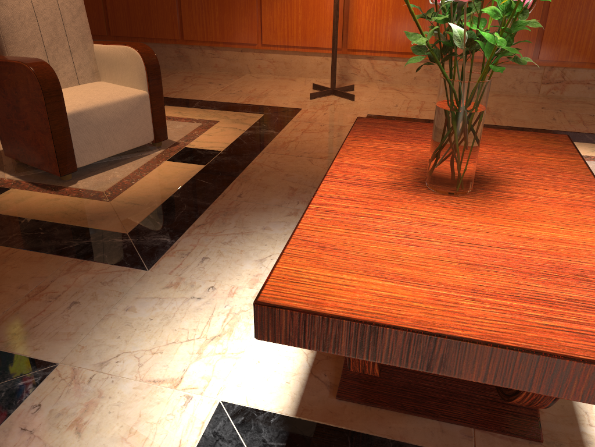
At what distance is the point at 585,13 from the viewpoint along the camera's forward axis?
403 cm

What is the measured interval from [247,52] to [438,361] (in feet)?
14.7

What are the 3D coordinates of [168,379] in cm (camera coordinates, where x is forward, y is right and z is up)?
(145, -36, -49)

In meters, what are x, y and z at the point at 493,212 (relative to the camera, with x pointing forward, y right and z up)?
(1.22, 0.46, -0.02)

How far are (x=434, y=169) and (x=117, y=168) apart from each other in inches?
80.0

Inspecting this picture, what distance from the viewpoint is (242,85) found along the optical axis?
15.0ft

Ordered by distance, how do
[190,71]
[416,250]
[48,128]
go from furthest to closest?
[190,71] → [48,128] → [416,250]

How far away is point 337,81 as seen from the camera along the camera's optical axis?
4740 millimetres

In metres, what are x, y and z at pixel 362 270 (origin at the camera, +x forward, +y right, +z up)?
(0.99, 0.13, -0.13)

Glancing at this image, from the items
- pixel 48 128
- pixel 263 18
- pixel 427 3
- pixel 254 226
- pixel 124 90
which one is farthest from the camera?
pixel 263 18

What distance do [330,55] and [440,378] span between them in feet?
12.4

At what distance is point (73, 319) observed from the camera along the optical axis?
5.50ft

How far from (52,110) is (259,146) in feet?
3.85

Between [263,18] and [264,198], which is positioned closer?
[264,198]

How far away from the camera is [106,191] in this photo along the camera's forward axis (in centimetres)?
255

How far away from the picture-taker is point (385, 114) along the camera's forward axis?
3.80 metres

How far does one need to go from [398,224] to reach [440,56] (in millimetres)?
398

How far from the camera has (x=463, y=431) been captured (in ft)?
4.26

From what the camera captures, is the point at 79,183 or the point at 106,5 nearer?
the point at 79,183

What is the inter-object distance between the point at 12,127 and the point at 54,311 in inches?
55.2

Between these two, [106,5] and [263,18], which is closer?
[263,18]

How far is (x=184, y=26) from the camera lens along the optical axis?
4.92 metres

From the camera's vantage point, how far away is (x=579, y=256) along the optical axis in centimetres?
104
